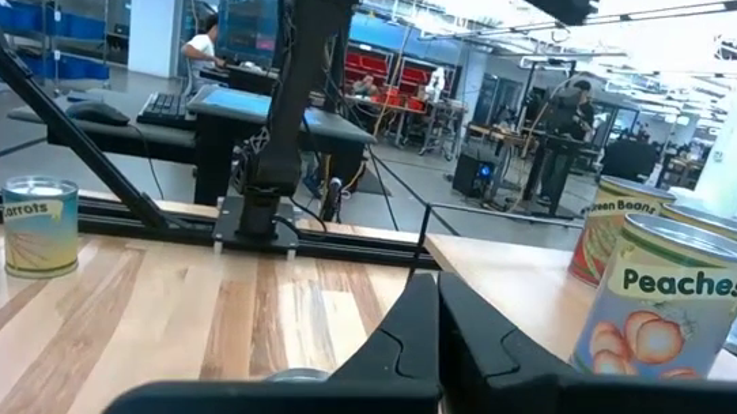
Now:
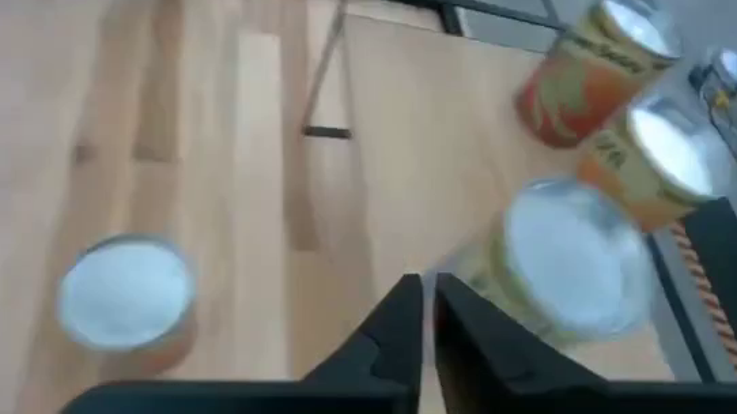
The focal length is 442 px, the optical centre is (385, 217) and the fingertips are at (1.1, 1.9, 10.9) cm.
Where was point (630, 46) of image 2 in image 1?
[638, 195]
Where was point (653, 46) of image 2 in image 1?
[654, 193]
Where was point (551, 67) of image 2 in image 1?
[586, 232]
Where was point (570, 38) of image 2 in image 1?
[593, 209]
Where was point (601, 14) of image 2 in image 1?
[607, 183]
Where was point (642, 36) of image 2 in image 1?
[643, 190]
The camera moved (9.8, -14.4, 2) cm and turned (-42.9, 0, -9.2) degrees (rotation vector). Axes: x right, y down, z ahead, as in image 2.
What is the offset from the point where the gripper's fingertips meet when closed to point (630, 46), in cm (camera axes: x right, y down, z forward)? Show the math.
Match in image 1: (638, 195)
Lens distortion: small
With the camera's turn undone = (638, 195) rotated by (42.9, 0, 9.2) degrees = (765, -164)
Shift in y = -164 - 46 = -210 px
Pixels from centre = -164 - 217 = -381 px
Depth = (focal length * move down - pixels from centre * move ahead) / shift = (442 * (-14.4) - (-381) * 2) / (-210) = (-6364.8 - (-762)) / (-210) = -5602.8 / (-210) = 26.7 cm
Right of the camera ≈ 15.0 cm
Down from the camera ≈ -10.4 cm
Offset = (right, down, depth) - fingertips = (15.0, -10.4, 26.7) - (1.1, 1.9, 10.9) = (13.9, -12.3, 15.8) cm
Between the fingers? no
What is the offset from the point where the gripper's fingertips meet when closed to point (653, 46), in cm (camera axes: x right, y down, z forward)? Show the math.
Match in image 1: (654, 193)
Lens distortion: small
With the camera's turn undone = (654, 193) rotated by (42.9, 0, 9.2) degrees = (788, -163)
Shift in y = -163 - 46 = -209 px
Pixels from centre = -163 - 217 = -380 px
Depth = (focal length * move down - pixels from centre * move ahead) / shift = (442 * (-14.4) - (-380) * 2) / (-209) = (-6364.8 - (-760)) / (-209) = -5604.8 / (-209) = 26.8 cm
Right of the camera ≈ 16.5 cm
Down from the camera ≈ -10.5 cm
Offset = (right, down, depth) - fingertips = (16.5, -10.5, 26.8) - (1.1, 1.9, 10.9) = (15.4, -12.4, 15.9) cm
Between the fingers? no
